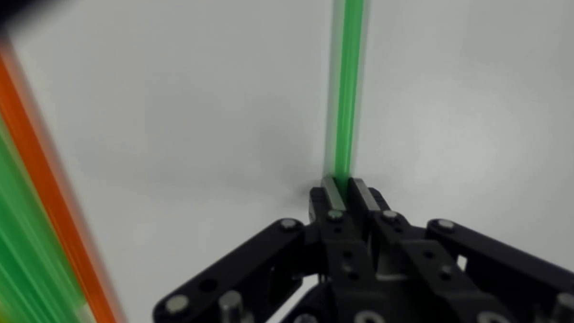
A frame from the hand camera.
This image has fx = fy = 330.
the glossy green straw at column 348, row 91 distance from lens ... 15.4 cm.
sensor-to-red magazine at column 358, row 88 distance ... Not in the image.
